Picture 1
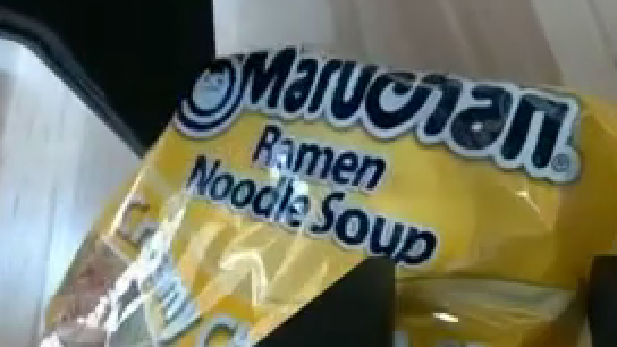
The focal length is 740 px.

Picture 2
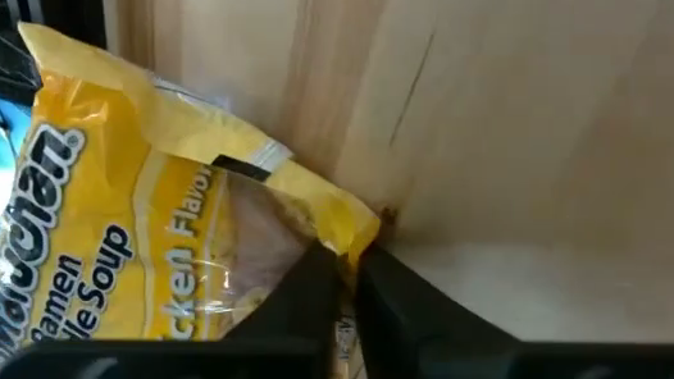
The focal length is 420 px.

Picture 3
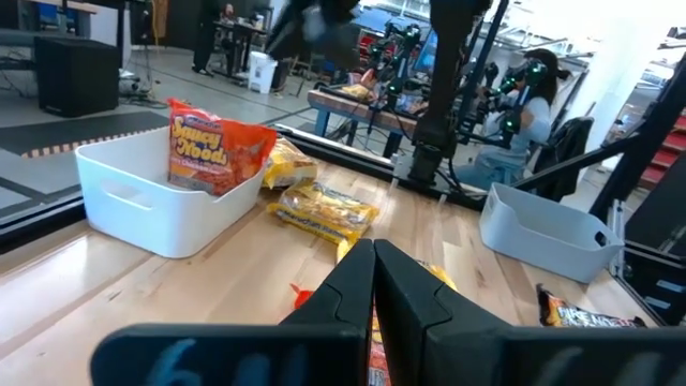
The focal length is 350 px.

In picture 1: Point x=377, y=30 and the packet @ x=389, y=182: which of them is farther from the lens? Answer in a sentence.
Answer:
I'd go with point x=377, y=30.
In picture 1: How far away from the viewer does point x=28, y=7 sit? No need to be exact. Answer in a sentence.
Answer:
I'd estimate 6 inches.
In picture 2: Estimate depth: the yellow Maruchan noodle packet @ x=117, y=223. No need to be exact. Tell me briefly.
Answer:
About 4 inches from the camera.
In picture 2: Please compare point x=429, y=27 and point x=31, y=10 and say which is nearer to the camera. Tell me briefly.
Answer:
point x=429, y=27
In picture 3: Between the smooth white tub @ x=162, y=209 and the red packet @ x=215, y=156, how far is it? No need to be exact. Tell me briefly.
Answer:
approx 6 inches
